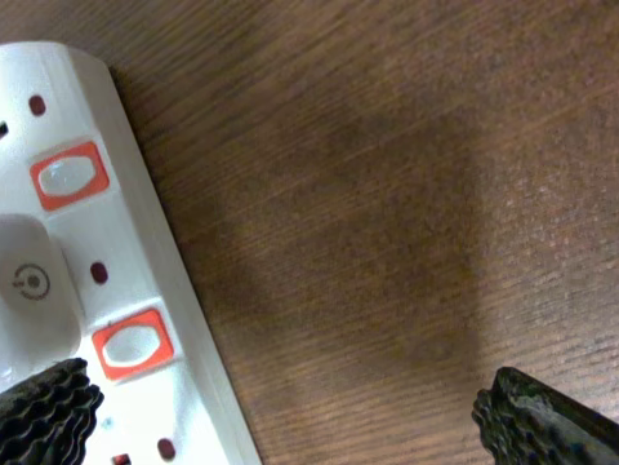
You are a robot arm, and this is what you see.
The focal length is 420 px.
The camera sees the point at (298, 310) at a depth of 132mm.
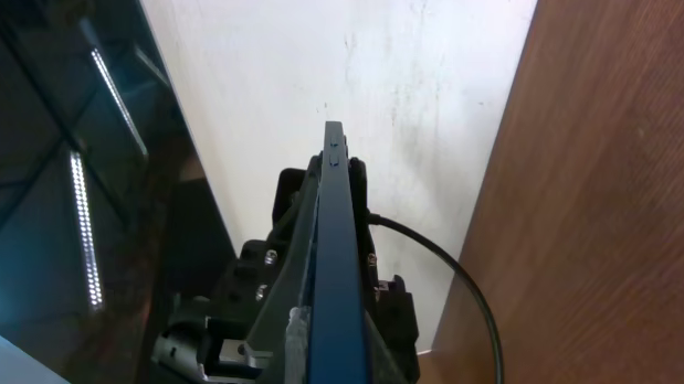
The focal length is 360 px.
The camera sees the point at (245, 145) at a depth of 414mm.
